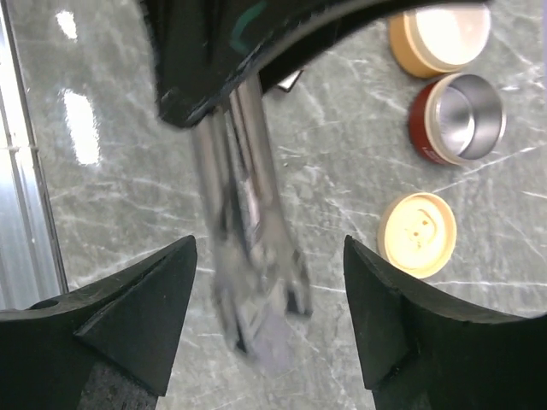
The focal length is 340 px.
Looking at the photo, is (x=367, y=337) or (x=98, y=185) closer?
(x=367, y=337)

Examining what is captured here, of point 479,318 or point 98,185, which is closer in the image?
point 479,318

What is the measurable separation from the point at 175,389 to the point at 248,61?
39.8 cm

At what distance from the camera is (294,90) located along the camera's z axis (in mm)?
406

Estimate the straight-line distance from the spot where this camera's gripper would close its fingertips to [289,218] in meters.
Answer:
0.265

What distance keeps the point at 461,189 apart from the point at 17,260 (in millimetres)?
559

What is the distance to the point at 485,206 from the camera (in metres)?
0.507

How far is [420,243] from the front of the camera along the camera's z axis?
0.467 metres

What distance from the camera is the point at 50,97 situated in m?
0.332

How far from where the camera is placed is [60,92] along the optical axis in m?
0.334

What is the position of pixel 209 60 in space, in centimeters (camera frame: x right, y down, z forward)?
(-2.3, -4.7, 11.1)

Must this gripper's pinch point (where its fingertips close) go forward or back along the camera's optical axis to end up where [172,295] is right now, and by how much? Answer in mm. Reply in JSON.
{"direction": "back", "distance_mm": 32}

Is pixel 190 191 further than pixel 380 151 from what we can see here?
No

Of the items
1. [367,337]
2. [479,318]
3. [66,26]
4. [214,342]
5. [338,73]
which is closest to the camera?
[479,318]

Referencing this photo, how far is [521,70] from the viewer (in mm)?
512

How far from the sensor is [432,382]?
6.4 centimetres

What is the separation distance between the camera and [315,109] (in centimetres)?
41.5

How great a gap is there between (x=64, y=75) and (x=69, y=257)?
7.29 inches

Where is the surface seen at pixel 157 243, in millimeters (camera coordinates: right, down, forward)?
(-135, 44, 370)

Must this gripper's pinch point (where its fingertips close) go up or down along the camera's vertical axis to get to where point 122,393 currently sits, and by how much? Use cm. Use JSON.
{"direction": "down", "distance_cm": 2.9}

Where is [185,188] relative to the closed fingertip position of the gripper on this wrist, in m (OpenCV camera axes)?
(-0.101, -0.035, 0.226)

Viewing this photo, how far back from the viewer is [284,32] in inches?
3.74

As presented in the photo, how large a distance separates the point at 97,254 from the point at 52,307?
31.6 centimetres

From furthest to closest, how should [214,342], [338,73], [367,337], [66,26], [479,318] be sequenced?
1. [338,73]
2. [214,342]
3. [66,26]
4. [367,337]
5. [479,318]

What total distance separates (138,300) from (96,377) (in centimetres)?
2.2

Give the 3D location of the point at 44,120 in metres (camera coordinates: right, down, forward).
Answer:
(-0.235, -0.082, 0.332)

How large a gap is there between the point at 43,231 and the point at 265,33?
345 millimetres
